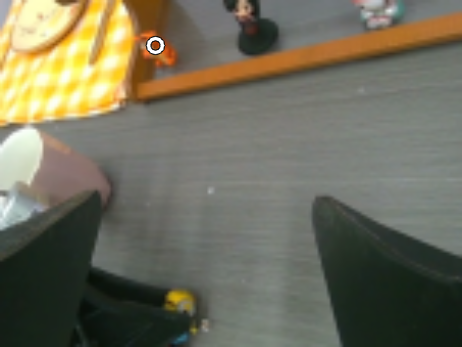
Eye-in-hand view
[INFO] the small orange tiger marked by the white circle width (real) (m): 0.03
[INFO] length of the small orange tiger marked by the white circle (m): 0.05
